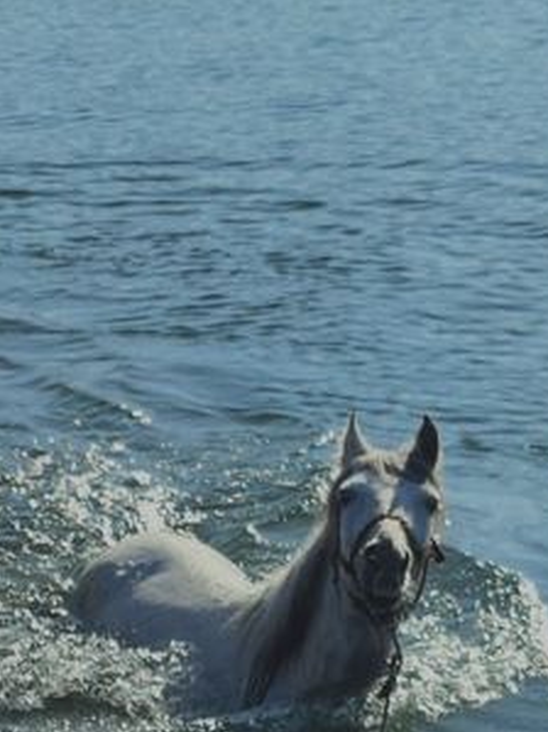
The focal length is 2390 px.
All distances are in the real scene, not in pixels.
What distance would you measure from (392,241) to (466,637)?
23.7ft

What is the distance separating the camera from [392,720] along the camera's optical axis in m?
9.86

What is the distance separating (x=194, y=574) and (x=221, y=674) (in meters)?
1.05

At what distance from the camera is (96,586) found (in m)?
11.4

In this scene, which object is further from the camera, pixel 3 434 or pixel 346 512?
pixel 3 434

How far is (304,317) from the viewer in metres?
16.1

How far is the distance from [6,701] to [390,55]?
14.5 meters

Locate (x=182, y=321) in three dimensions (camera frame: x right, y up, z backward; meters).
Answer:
(-0.62, 0.30, -16.14)

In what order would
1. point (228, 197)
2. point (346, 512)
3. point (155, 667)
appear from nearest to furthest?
point (346, 512) → point (155, 667) → point (228, 197)

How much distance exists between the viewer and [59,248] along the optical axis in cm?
1815

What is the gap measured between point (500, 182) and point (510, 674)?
9.15 m

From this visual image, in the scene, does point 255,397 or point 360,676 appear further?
point 255,397

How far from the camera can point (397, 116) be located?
2154 cm

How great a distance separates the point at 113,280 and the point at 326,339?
2.24 m

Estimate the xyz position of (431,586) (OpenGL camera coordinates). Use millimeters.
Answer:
(754, -1051, -11375)

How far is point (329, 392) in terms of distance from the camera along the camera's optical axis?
1453cm

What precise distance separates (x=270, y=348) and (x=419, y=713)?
571cm

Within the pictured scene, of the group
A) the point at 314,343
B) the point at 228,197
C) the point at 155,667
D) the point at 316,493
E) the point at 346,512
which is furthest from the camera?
the point at 228,197

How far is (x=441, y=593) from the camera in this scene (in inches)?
447

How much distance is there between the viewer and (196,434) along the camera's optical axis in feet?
45.4

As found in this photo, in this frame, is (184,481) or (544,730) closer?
(544,730)

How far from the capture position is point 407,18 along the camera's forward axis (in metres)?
25.6

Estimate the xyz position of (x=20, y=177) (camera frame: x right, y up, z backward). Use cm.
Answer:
(-212, 157, -2015)
